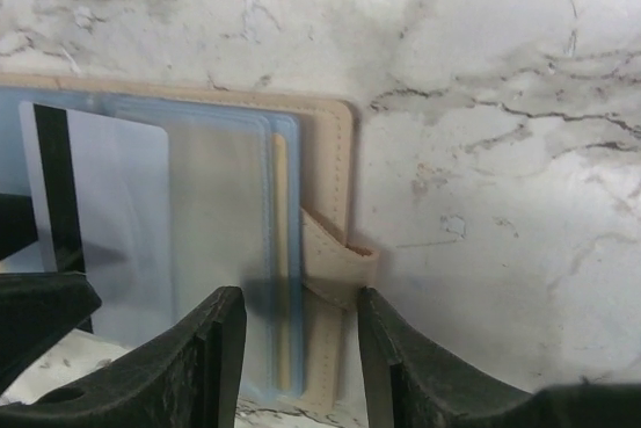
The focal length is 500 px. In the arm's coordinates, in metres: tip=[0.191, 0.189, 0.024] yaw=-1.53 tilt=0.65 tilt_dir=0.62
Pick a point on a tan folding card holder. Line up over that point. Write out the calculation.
Tan folding card holder: at (340, 266)
Spot straight below the gripper: (311, 286)
Gap right in the picture: about 0.009 m
Gap up in the picture: about 0.008 m
Picture right, in the arm's axes = (cos(yaw), sin(yaw)) = (cos(-1.53), sin(-1.53)) = (0.041, -0.999)
Picture up, in the arm's axes = (-sin(yaw), cos(yaw)) = (0.999, 0.041)
Move = gap right * picture right + gap up * picture up = 0.009 * (0.041, -0.999) + 0.008 * (0.999, 0.041) = (0.008, -0.009) m
Goal = tip + move = (0.191, 0.189) + (0.008, -0.009) = (0.199, 0.180) m
Distance to move = sqrt(0.008^2 + (-0.009)^2) = 0.012 m
Lined up before moving (within 0.02 m)? 0.012 < 0.02, so yes
